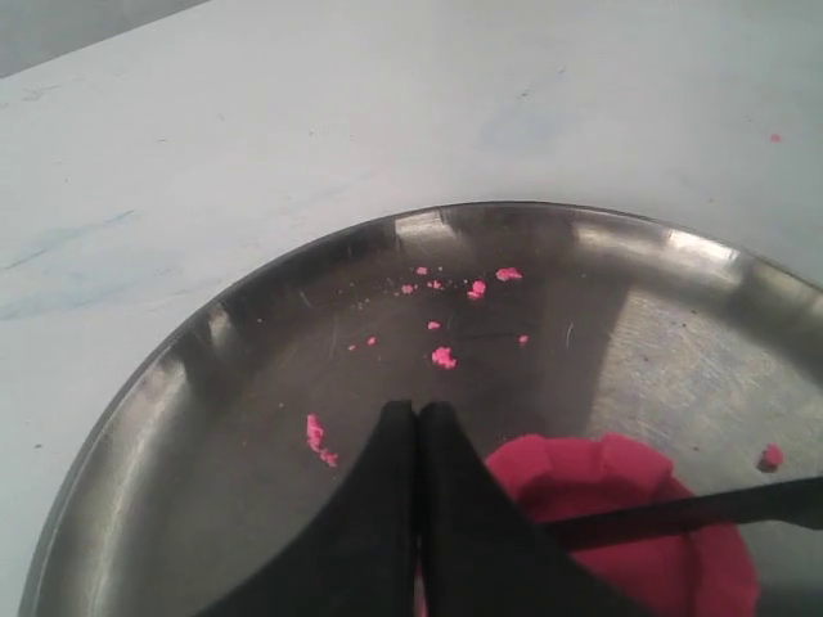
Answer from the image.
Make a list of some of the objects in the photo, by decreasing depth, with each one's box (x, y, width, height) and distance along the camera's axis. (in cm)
- pink dough crumb: [496, 267, 27, 15], 24.5 cm
- pink dough crumb: [467, 280, 19, 20], 24.0 cm
- round metal tray: [21, 203, 802, 414], 23.0 cm
- pink dough crumb: [431, 347, 27, 23], 21.7 cm
- pink dough crumb: [306, 414, 32, 54], 19.5 cm
- pink dough crumb: [757, 443, 27, 30], 19.1 cm

